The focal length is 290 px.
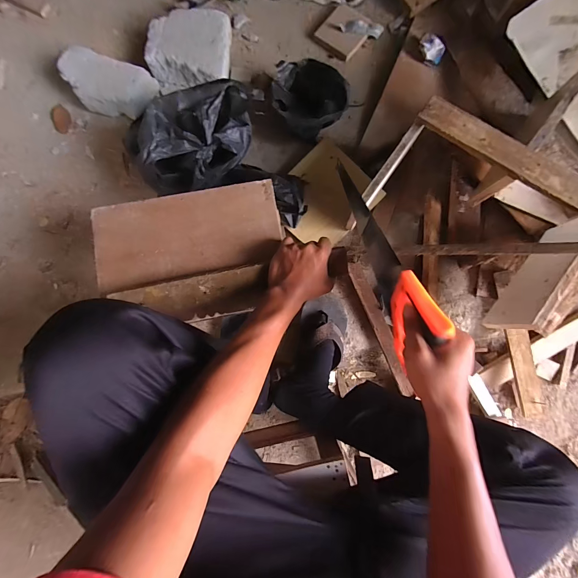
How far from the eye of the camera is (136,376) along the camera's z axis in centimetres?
27.6

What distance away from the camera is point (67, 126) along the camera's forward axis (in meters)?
0.75

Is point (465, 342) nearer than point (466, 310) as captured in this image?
Yes

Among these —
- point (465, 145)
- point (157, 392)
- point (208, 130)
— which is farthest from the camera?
point (208, 130)

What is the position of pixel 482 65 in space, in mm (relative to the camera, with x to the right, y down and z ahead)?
(478, -555, 717)

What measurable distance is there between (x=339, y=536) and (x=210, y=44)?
3.246 ft

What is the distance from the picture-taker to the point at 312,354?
24.98 inches

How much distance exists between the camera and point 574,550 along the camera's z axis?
0.69 m

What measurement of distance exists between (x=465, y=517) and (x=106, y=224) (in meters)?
0.63

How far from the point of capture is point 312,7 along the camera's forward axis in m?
0.78

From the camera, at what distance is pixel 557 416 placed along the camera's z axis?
709 mm

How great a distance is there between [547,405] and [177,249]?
0.92 metres

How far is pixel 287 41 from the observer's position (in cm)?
77.3

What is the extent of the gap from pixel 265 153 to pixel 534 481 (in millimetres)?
813

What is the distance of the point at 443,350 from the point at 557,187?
0.43 meters

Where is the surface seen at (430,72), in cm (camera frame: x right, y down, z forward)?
(35.5, -54.3, 72.5)

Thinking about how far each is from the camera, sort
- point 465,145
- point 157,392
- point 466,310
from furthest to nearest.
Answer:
point 466,310 → point 465,145 → point 157,392

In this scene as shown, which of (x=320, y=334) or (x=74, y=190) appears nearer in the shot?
(x=320, y=334)

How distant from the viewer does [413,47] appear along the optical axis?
2.423 feet

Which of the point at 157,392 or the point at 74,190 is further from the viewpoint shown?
the point at 74,190

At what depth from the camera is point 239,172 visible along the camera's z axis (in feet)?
2.30

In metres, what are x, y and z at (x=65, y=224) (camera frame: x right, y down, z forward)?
(-0.555, -0.160, 0.713)

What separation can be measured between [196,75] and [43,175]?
18.28 inches
